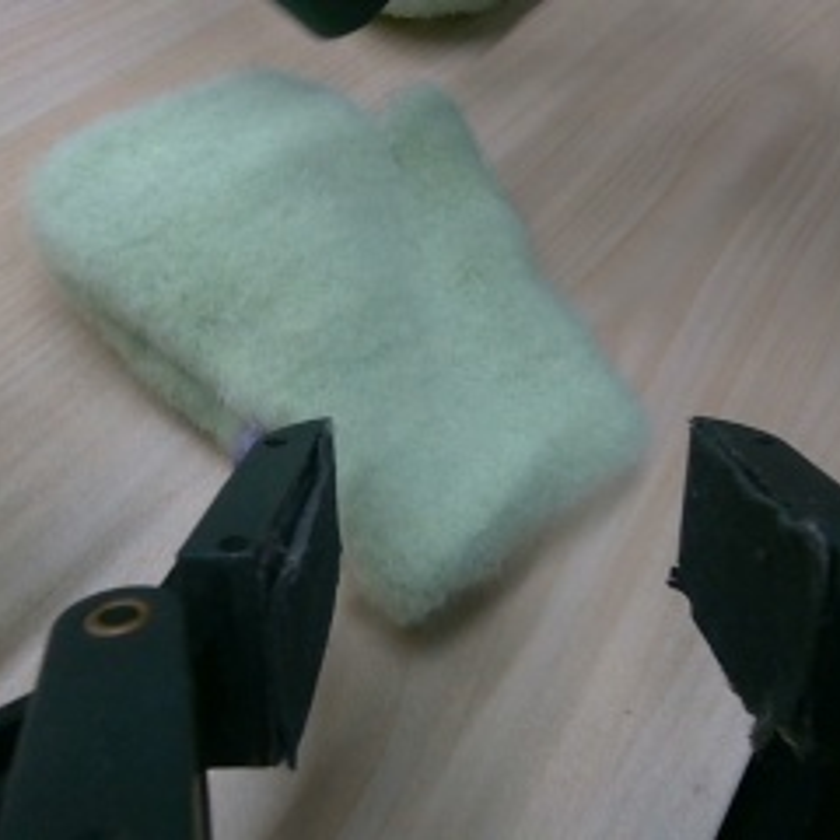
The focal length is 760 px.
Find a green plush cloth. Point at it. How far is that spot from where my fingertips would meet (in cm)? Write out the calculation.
Where the fingertips would meet: at (519, 470), depth ≈ 11.4 cm
Green plush cloth: at (281, 236), depth ≈ 12.9 cm
Ahead = object depth - fingertip depth = 12.9 - 11.4 = 1.5 cm
Right of the fingertips ≈ -3.9 cm
Down from the fingertips ≈ -3.9 cm
Distance = √(ahead² + right² + down²) = √(1.5² + (-3.9)² + (-3.9)²) = 5.7 cm
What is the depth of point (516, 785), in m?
0.118
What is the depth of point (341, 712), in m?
0.119
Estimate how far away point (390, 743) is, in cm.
11.8
